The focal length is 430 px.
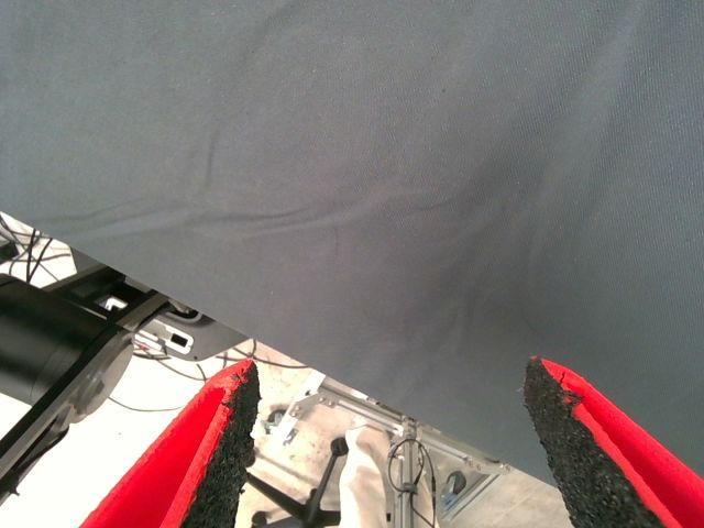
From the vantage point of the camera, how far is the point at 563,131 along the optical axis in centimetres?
19.7

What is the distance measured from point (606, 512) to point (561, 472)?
0.048 ft

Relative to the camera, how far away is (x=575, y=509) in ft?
0.248

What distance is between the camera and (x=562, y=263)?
0.738 ft

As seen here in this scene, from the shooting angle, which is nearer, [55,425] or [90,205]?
[90,205]

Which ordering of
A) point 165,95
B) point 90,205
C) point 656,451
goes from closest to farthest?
point 656,451 → point 165,95 → point 90,205

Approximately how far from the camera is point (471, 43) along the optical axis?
0.185 metres

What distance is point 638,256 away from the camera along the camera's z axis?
219 millimetres

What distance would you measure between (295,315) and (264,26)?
5.93 inches

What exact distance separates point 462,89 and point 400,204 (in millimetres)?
61

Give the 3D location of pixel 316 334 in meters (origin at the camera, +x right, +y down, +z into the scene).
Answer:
(-0.024, 0.038, 0.258)

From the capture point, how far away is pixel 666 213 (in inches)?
8.24

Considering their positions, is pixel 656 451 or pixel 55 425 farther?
pixel 55 425

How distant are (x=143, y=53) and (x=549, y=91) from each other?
7.47 inches

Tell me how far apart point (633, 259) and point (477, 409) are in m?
0.126

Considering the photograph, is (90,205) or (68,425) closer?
(90,205)

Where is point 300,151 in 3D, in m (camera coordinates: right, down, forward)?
(-0.027, -0.061, 0.213)

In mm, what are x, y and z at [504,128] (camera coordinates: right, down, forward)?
(70, -68, 199)

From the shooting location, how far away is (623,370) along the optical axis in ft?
0.812

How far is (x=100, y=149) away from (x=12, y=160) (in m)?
0.053

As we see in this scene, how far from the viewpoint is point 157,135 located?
0.705ft

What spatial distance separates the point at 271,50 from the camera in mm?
193

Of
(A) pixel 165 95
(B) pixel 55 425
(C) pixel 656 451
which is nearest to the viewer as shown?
(C) pixel 656 451
